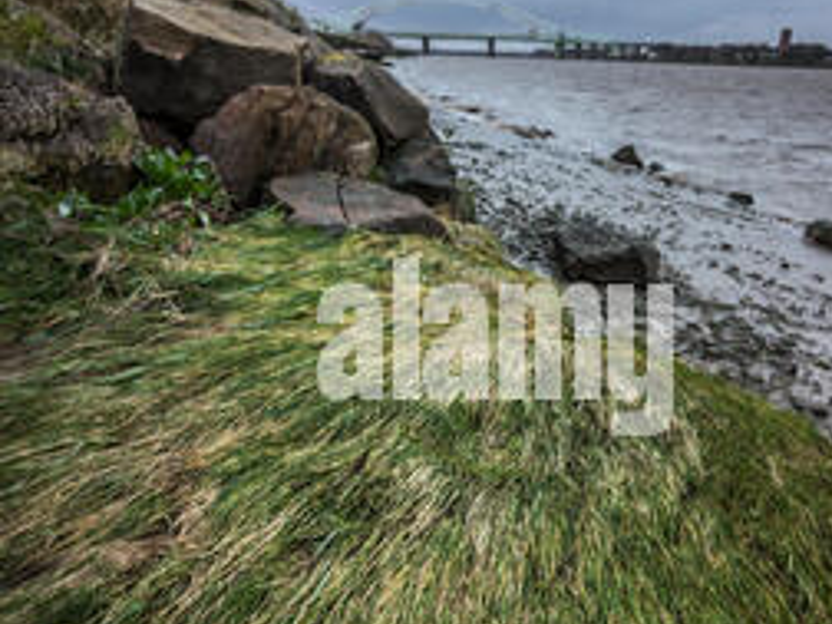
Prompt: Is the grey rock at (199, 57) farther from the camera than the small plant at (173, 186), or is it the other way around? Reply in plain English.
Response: The grey rock is further away.

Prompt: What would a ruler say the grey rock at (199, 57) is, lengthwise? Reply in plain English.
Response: 0.93 meters, roughly.

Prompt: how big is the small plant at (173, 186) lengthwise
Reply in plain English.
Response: Looks like 0.41 meters.

